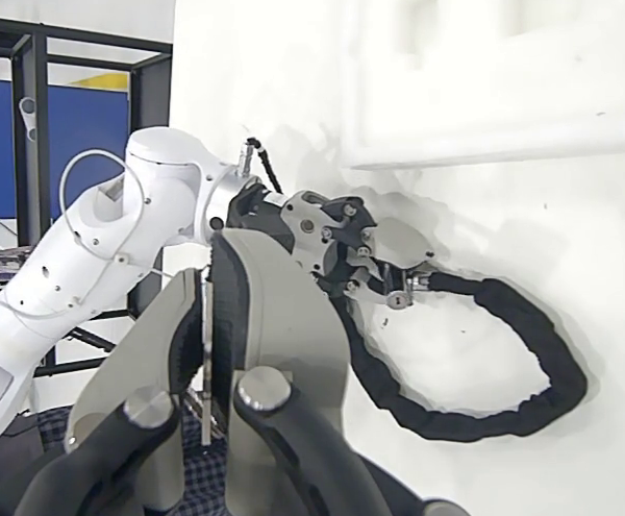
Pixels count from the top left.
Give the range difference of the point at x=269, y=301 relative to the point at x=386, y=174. -0.361 m.
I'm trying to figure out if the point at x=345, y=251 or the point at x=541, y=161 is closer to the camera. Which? The point at x=541, y=161.
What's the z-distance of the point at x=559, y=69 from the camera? 0.318 m.
